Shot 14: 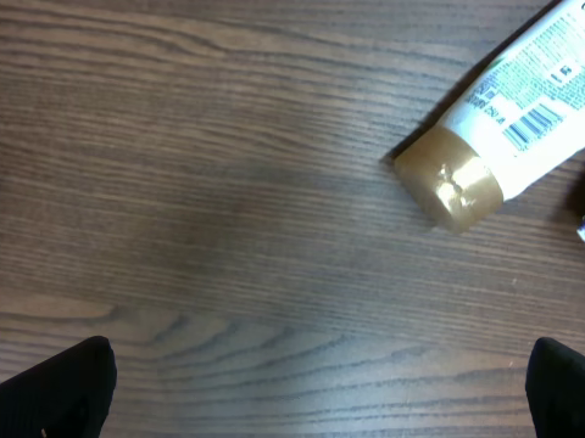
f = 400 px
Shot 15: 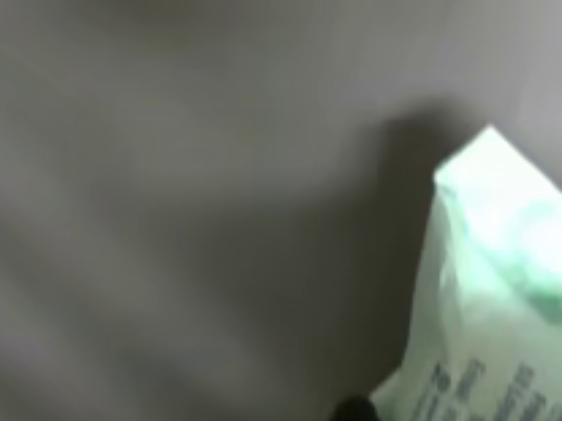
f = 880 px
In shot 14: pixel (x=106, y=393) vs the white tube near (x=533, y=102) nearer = pixel (x=106, y=393)
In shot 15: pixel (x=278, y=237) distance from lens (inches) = 4
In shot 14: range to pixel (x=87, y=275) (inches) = 9
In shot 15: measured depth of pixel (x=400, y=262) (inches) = 4
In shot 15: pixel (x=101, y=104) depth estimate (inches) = 4
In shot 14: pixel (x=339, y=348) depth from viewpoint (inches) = 9
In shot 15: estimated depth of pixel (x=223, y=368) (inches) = 5
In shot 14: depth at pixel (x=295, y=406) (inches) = 9
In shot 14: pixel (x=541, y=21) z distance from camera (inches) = 7
